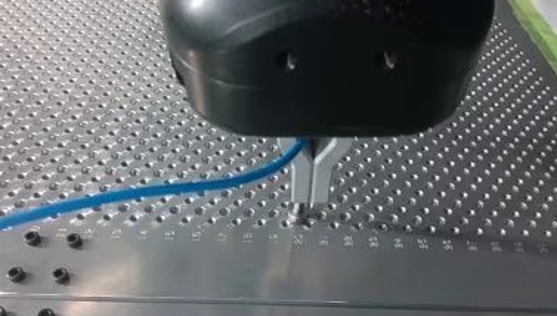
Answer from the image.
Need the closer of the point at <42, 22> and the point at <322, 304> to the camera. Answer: the point at <322, 304>
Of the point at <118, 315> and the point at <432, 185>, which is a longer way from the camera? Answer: the point at <432, 185>
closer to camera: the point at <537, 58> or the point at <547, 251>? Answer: the point at <547, 251>
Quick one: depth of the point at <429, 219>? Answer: 37.7 cm
